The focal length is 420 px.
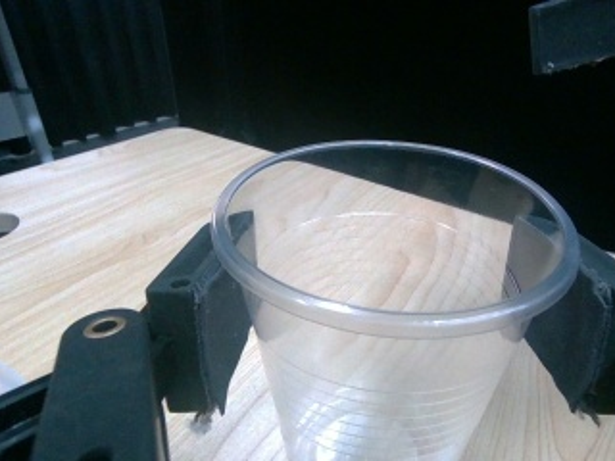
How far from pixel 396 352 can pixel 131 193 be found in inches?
14.12

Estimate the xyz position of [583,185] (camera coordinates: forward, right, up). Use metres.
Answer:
(0.653, 0.458, 0.075)

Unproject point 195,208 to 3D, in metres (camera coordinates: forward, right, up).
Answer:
(0.352, -0.091, 0.018)

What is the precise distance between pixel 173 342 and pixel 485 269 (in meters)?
0.071

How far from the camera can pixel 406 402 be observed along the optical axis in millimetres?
68

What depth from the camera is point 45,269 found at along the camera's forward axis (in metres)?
0.280

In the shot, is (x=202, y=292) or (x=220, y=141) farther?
(x=220, y=141)

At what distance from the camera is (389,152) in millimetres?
102

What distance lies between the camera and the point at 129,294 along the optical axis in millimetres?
259

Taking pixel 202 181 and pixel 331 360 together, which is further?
pixel 202 181

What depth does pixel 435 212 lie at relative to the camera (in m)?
0.103

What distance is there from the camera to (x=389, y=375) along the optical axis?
0.064 m

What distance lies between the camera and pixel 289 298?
0.062 meters

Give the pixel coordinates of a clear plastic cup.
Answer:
(389, 383)

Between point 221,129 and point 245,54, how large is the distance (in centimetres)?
26.4

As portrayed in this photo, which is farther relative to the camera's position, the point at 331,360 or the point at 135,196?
the point at 135,196

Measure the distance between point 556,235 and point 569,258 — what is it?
1.0 cm

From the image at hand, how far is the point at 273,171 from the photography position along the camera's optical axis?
0.095m
